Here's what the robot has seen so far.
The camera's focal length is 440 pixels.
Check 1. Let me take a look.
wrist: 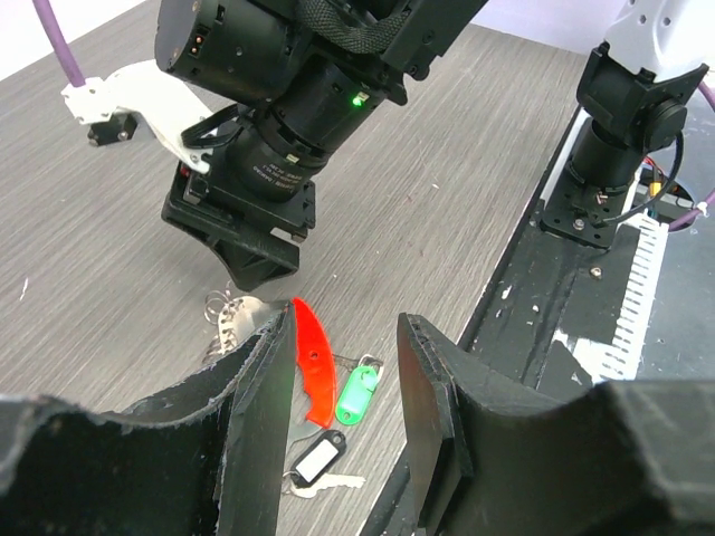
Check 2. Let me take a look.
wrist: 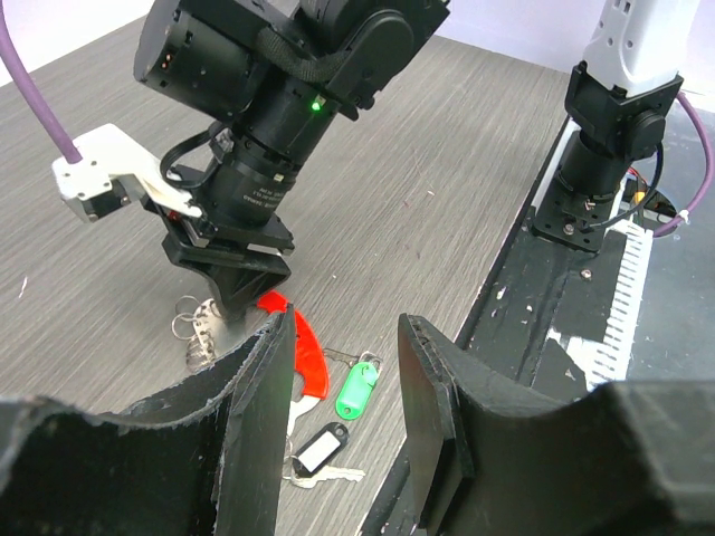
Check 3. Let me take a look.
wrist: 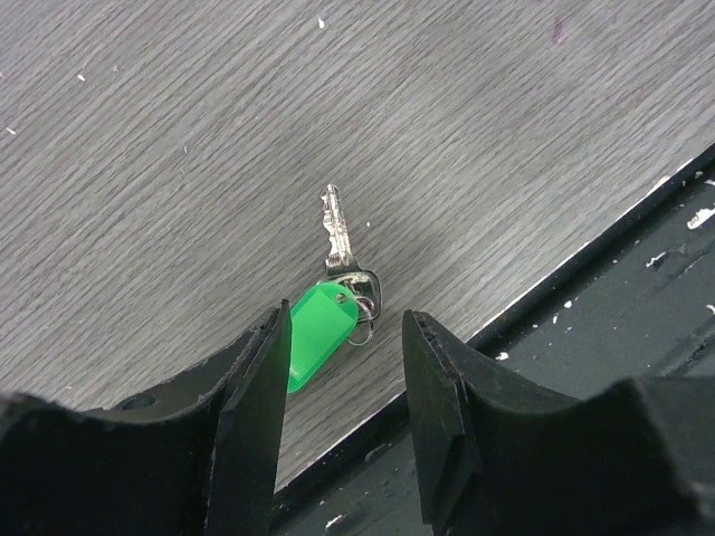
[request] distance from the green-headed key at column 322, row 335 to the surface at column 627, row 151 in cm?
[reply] 13.1 centimeters.
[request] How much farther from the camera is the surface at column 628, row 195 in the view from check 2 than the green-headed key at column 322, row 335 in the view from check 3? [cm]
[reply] 34.3 centimeters.
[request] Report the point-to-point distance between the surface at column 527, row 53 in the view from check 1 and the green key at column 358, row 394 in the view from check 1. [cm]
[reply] 55.9 centimeters.
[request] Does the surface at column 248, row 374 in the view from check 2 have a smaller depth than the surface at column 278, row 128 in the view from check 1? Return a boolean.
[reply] True
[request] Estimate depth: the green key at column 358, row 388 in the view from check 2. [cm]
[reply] 35.1 centimeters.
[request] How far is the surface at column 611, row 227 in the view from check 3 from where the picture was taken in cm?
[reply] 16.2 centimeters.
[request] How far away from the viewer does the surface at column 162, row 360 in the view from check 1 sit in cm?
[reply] 36.7 centimeters.
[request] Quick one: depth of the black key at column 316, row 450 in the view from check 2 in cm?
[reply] 32.5 centimeters.
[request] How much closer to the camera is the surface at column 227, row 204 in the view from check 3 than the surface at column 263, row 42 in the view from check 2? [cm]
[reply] 6.3 centimeters.
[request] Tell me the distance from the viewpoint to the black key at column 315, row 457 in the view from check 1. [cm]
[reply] 32.2 centimeters.
